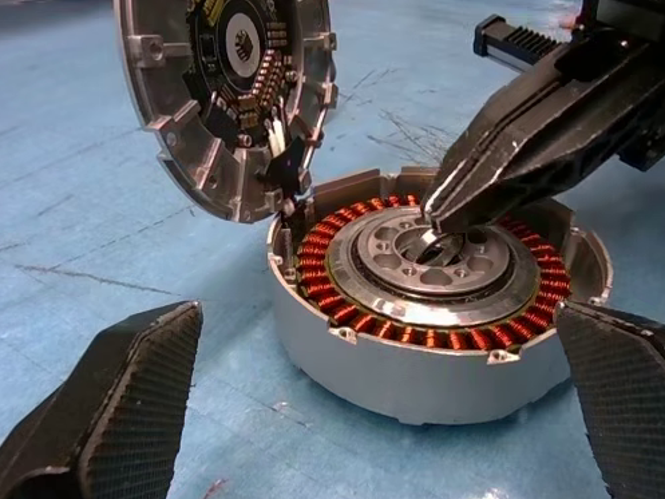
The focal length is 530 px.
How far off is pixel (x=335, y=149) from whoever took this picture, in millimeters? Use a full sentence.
Pixel (x=335, y=149) appears at a camera distance of 273 mm.
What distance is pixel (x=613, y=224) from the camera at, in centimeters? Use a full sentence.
The distance from the camera to pixel (x=613, y=224) is 22.3 cm.
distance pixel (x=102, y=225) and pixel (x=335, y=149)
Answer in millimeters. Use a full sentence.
The Euclidean distance from pixel (x=102, y=225) to pixel (x=335, y=149) measures 119 mm.
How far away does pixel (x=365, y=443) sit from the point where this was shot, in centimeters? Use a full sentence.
The range from the camera to pixel (x=365, y=443) is 13.4 cm.
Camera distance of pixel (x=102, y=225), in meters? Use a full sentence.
Pixel (x=102, y=225) appears at a camera distance of 0.214 m.
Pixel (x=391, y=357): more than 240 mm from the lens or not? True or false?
False
